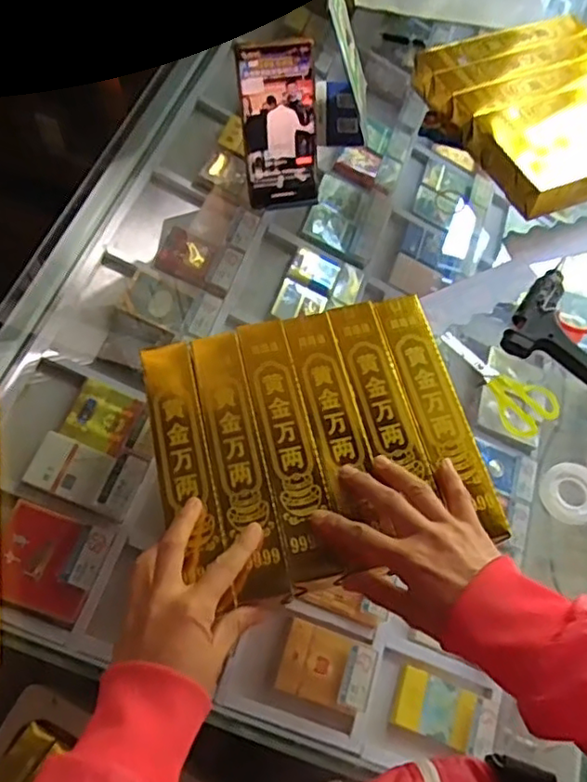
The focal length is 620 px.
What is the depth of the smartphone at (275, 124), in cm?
63.2
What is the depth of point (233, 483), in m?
0.50
